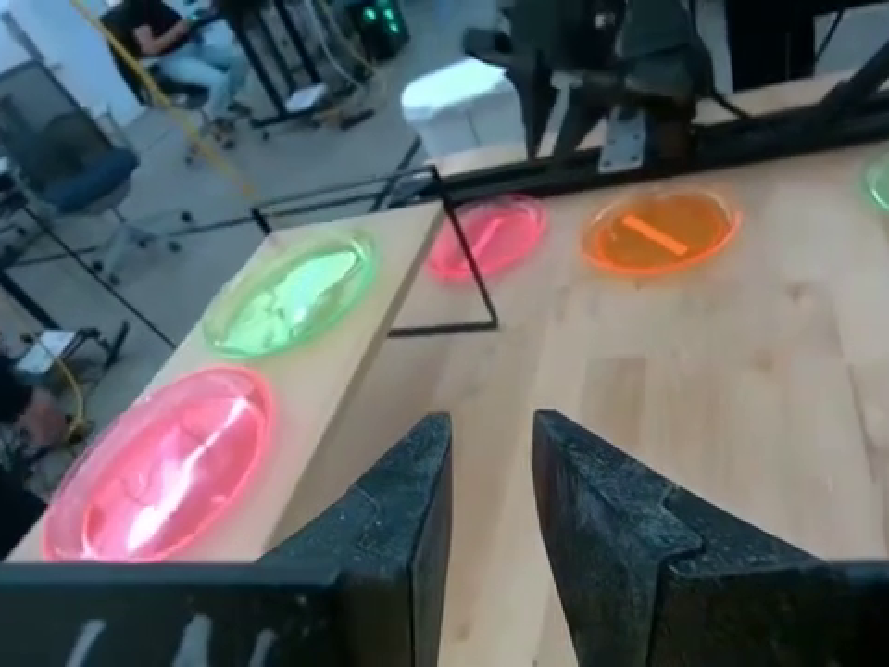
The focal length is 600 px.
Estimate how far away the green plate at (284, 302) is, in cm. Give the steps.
Real size ≈ 14.6 cm
Opposite edges: (210, 345), (375, 253)
Size in pixels = sqrt((375 - 210)^2 + (345 - 253)^2) = 189 px
Distance = focal length * real size / size in pixels = 600 * 14.6 / 189 = 46.3 cm
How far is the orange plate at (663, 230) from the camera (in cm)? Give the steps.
Real size ≈ 15.0 cm
Opposite edges: (583, 240), (738, 226)
Size in pixels = sqrt((738 - 583)^2 + (240 - 226)^2) = 156 px
Distance = focal length * real size / size in pixels = 600 * 15.0 / 156 = 57.7 cm
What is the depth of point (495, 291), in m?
0.643
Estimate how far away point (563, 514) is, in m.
0.087
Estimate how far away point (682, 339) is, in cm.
49.9
